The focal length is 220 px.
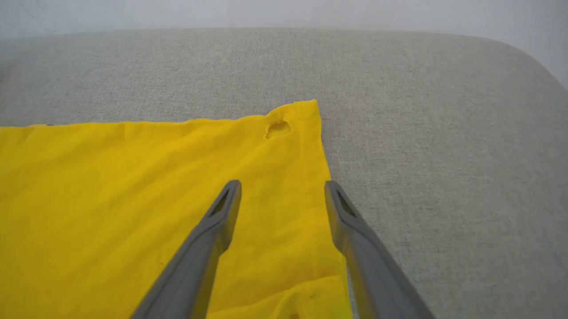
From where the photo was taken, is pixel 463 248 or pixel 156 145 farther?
pixel 156 145

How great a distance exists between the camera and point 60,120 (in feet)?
0.579

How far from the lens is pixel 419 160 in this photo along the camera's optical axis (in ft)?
0.519

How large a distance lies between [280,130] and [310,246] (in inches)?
3.30

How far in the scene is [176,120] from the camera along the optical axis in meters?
0.174

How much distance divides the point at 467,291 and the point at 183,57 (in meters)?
0.295

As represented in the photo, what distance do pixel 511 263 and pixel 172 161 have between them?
225mm

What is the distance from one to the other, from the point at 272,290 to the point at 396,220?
0.085 meters

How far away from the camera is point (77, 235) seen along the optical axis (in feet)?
0.413

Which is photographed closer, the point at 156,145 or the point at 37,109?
the point at 156,145

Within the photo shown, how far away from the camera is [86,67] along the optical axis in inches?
8.65

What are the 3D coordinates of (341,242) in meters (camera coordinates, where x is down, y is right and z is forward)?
(0.032, 0.022, 0.082)

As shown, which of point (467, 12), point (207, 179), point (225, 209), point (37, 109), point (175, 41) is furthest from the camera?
point (467, 12)

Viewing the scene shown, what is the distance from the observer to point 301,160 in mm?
151

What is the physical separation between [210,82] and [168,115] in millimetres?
50

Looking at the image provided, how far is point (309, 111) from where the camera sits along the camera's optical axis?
0.170m

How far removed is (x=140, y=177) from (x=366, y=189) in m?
0.150

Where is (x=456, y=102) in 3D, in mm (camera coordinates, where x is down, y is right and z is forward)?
(-51, 159, 194)

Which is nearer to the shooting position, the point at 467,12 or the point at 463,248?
the point at 463,248

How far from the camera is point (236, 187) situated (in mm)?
98

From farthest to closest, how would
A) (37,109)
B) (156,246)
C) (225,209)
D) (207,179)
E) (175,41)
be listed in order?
(175,41) > (37,109) > (207,179) > (156,246) > (225,209)

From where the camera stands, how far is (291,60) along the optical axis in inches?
8.82

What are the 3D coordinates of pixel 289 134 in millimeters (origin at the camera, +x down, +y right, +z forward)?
(-17, 5, 160)
